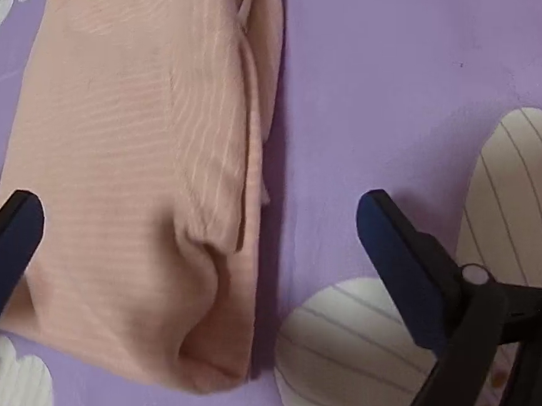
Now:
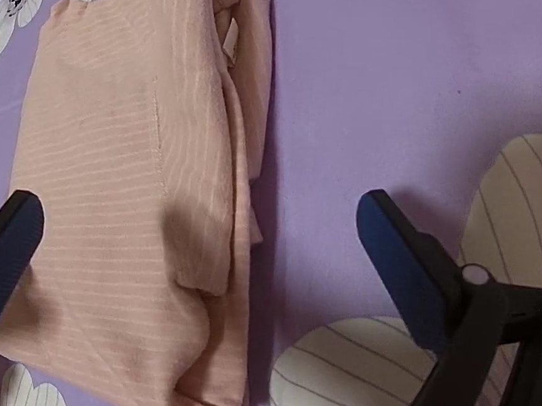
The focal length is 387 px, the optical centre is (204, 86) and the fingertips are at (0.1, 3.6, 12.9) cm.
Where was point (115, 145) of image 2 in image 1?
[125, 103]
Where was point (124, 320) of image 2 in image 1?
[126, 279]
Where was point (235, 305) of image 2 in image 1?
[243, 264]
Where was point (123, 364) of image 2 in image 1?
[123, 325]
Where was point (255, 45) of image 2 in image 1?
[268, 16]
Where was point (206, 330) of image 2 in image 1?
[214, 288]
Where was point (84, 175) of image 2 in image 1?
[89, 134]
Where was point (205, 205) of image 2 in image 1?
[218, 159]
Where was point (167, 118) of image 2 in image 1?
[181, 77]
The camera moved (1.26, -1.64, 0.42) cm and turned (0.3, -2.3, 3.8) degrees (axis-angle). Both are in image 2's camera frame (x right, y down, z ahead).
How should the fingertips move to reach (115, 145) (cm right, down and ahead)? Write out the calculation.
In image 1: (125, 103)
Lens distortion: small
With the camera's turn undone = (125, 103) rotated by (-0.3, 2.3, -3.8) degrees = (142, 110)
Shift in y = 110 − 145 = -35 px
Pixels from centre = 110 − 86 = 24 px
Depth = (focal length × move down − pixels from centre × move ahead) ÷ shift = (387 × (-1.64) − 24 × 0.42) ÷ (-35) = (-634.68 − 10.08) ÷ (-35) = -644.76 ÷ (-35) = 18.4 cm
Right of the camera = (x − centre x) × depth ÷ focal length = (115 − 204) × 18.4 ÷ 387 = -4.2 cm
Down from the camera = (y − centre y) × depth ÷ focal length = (145 − 86) × 18.4 ÷ 387 = 2.8 cm
Offset = (right, down, depth) − fingertips = (-4.2, 2.8, 18.4) − (0.1, 3.6, 12.9) = (-4.3, -0.8, 5.5) cm
Between the fingers? no
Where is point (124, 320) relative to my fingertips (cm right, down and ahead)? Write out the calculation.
In image 1: (126, 279)
Lens distortion: too large to triangulate
Depth ≈ 13.5 cm
Right of the camera ≈ -3.3 cm
Down from the camera ≈ 9.6 cm
Offset = (right, down, depth) − fingertips = (-3.3, 9.6, 13.5) − (0.1, 3.6, 12.9) = (-3.4, 6.0, 0.6) cm
Between the fingers? no
